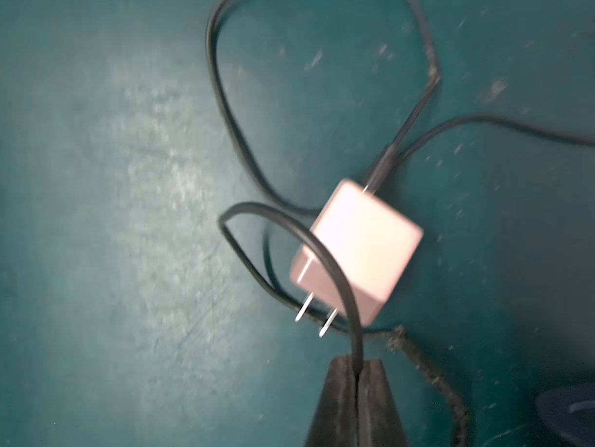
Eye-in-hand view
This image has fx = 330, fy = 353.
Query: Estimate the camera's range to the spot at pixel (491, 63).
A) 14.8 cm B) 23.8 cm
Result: A
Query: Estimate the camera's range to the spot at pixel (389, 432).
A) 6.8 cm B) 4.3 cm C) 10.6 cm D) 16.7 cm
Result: A
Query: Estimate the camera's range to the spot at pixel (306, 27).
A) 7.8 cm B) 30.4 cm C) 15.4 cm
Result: C
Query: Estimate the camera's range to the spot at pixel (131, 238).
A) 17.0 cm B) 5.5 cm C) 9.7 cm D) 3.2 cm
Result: A
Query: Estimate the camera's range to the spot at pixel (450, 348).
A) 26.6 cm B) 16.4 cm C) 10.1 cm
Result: B
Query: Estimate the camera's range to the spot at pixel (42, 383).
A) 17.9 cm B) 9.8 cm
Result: A
